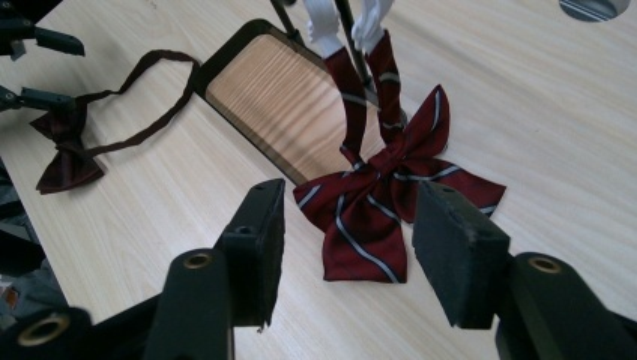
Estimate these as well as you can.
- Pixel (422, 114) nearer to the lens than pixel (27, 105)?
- Yep.
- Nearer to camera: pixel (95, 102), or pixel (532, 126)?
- Pixel (532, 126).
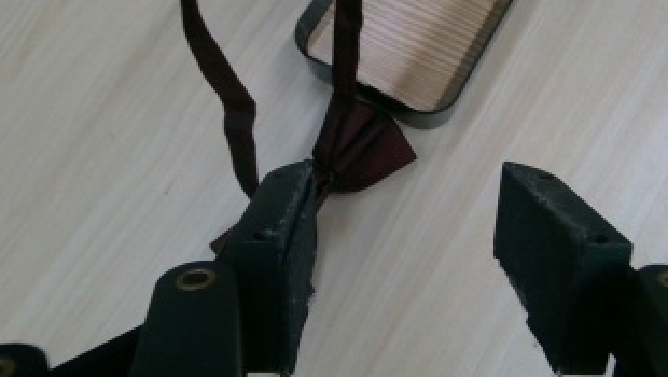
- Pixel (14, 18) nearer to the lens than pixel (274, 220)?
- Nope.
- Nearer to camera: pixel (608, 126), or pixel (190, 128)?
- Pixel (608, 126).
